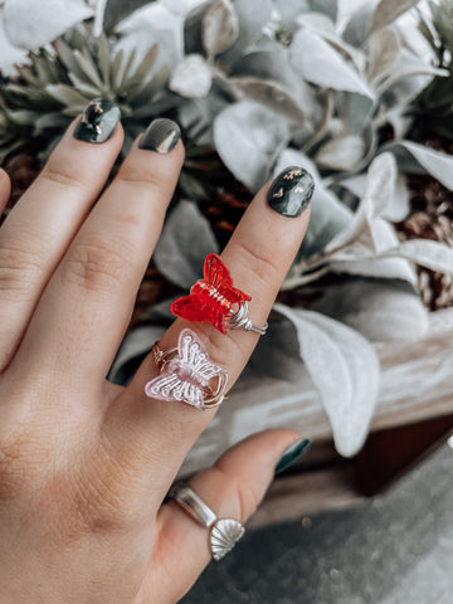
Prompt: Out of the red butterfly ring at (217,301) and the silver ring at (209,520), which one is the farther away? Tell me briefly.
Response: Farther: the silver ring

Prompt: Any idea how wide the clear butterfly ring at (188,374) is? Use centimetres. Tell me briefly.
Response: 1.8 centimeters wide.

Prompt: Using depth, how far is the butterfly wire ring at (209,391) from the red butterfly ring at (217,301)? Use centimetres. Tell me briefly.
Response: 2.0 centimeters

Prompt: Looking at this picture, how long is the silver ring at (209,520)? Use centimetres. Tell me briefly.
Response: around 2.1 centimeters

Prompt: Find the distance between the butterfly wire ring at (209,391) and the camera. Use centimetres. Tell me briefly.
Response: I'd estimate 17.9 centimeters.

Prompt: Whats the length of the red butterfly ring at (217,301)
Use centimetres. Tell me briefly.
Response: Around 1.8 centimeters, longest side.

